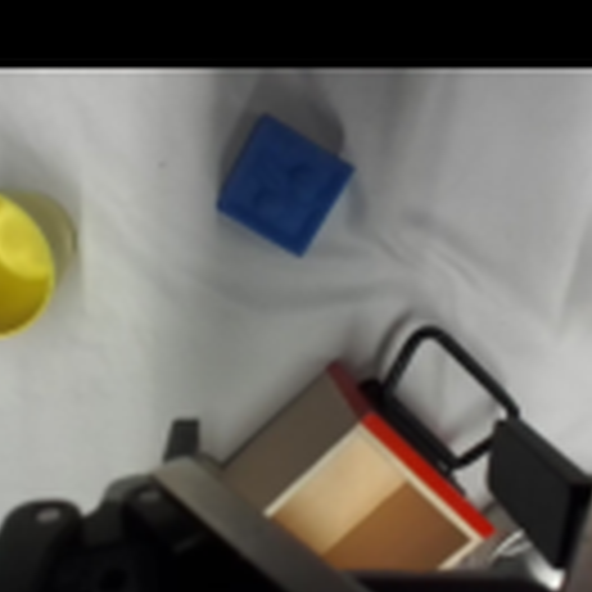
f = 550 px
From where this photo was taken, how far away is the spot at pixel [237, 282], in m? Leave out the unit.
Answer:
0.367
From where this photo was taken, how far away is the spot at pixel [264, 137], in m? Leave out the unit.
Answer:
0.298
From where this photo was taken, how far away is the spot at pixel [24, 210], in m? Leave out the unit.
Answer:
0.274
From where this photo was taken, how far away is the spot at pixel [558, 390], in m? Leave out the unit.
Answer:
0.414
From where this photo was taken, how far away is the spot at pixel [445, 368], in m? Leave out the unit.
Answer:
0.399
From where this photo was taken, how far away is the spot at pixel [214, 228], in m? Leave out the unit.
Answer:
0.356
